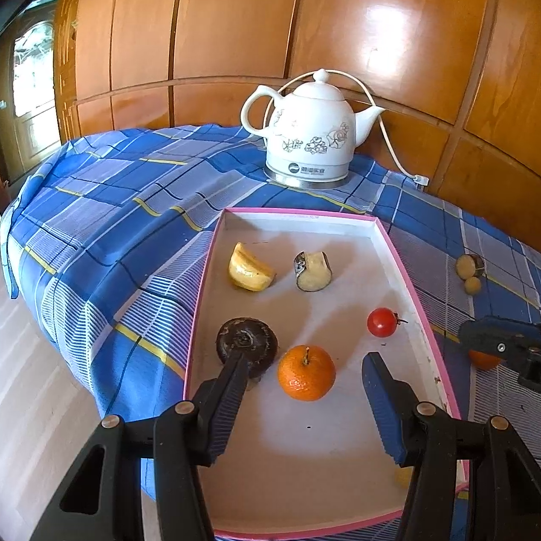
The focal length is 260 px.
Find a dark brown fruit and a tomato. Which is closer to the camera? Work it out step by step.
Dark brown fruit: pixel (250, 337), depth ≈ 18.2 cm
Tomato: pixel (383, 322), depth ≈ 21.2 cm
Comparison: 18.2 < 21.2
Closer: dark brown fruit
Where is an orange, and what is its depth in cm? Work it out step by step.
Pixel: (307, 370)
Edges: (277, 373), (335, 373)
Apparent size = 335 − 277 = 58 px
Real size ≈ 3.8 cm
Distance = focal length × real size / apparent size = 260 × 3.8 / 58 = 17.0 cm
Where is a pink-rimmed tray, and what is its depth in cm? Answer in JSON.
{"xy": [300, 468], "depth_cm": 14.5}
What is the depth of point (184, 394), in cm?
14.1
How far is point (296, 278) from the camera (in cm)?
26.0
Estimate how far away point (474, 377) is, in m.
0.212
